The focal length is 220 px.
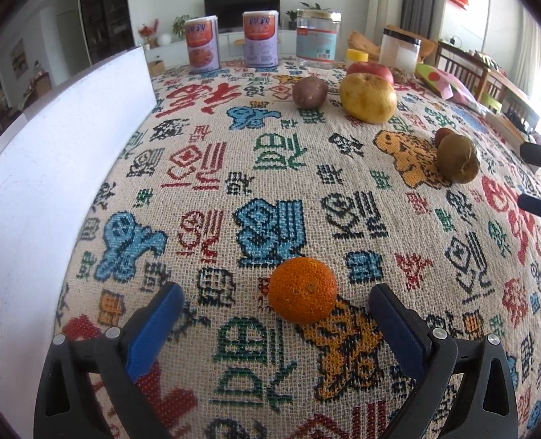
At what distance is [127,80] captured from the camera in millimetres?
182

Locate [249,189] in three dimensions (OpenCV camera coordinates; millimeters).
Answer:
(-14, -21, 155)

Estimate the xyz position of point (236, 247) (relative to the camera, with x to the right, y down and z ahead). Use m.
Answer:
(-0.020, 0.016, 0.128)

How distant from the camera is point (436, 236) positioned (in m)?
0.126

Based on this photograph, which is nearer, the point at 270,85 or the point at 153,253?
the point at 153,253

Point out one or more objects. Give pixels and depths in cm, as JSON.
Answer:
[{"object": "small yellow-lidded jar", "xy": [357, 57], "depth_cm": 33.0}, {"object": "patterned tablecloth", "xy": [278, 185], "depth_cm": 15.6}, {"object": "green-brown round fruit", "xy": [458, 158], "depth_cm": 13.7}, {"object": "yellow fruit", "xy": [367, 98], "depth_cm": 18.6}, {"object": "white-filled jar", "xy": [399, 54], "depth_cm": 30.6}, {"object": "orange", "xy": [302, 290], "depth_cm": 8.9}]

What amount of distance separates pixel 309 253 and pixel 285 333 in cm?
4.7

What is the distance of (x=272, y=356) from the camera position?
91mm

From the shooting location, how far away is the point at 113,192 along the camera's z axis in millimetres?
159

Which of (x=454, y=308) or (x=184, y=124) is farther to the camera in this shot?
(x=184, y=124)

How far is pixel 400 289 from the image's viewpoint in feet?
0.346

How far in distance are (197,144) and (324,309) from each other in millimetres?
176

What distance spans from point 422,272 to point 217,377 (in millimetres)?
129

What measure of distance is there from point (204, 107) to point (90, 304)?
24.0 centimetres

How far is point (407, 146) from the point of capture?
192mm

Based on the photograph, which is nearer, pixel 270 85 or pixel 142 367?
pixel 142 367

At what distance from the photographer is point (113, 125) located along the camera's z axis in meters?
0.177

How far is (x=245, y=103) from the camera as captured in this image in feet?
0.803
